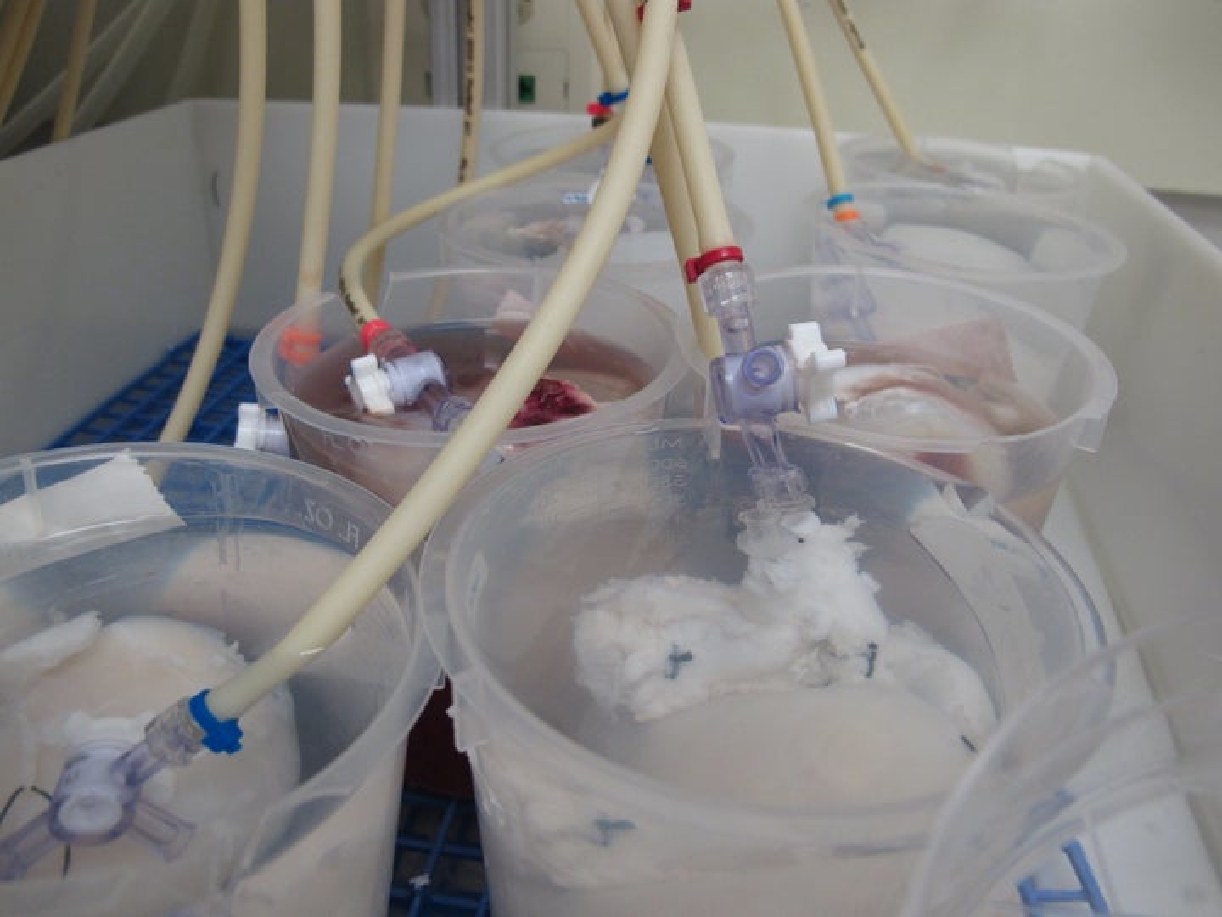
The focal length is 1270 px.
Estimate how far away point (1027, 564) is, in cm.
28.1
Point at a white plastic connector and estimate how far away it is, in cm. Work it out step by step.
Position in the image: (392, 381)
Opposite edges: (348, 393), (443, 367)
Apparent span = √((443 − 348)² + (393 − 367)²) = 98 px
Actual span ≈ 2.5 cm
Distance from the camera = focal length × actual span / apparent span = 1270 × 2.5 / 98 = 32.4 cm
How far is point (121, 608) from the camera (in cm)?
31.1
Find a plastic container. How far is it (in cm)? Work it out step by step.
Position in the image: (589, 748)
Opposite edges: (457, 722), (1078, 585)
Apparent span = √((1078 − 457)² + (722 − 585)²) = 636 px
Actual span ≈ 14.0 cm
Distance from the camera = focal length × actual span / apparent span = 1270 × 14.0 / 636 = 28.0 cm
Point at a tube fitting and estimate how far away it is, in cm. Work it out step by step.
Position in the image: (778, 377)
Opposite edges: (713, 394), (844, 362)
Apparent span = √((844 − 713)² + (394 − 362)²) = 135 px
Actual span ≈ 3.0 cm
Distance from the camera = focal length × actual span / apparent span = 1270 × 3.0 / 135 = 28.2 cm
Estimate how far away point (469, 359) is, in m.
0.393
